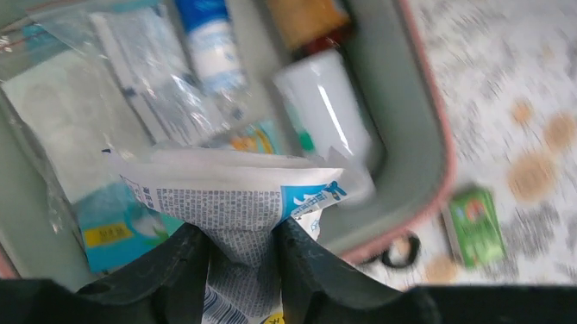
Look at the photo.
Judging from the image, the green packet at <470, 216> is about 6.1cm long.
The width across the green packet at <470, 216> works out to 3.8cm.
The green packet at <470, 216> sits 28.4cm from the camera.
